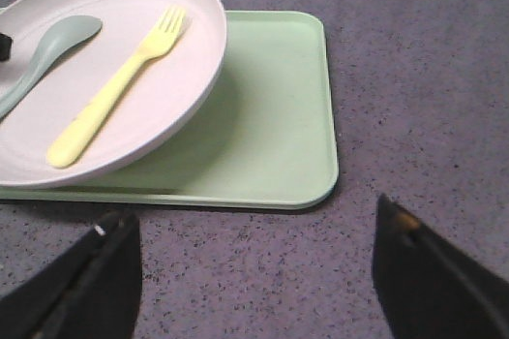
left or right of the jaws: the fork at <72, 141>
Tell me briefly.
Easy: left.
how far from the tray at <257, 146> are the gripper tips right now
Round it. Tell me briefly.
10 inches from the fingertips.
How far forward must the end effector still travel before its fingertips draw even with the fork? Round it. Tell me briefly.
About 9 inches, forward only.
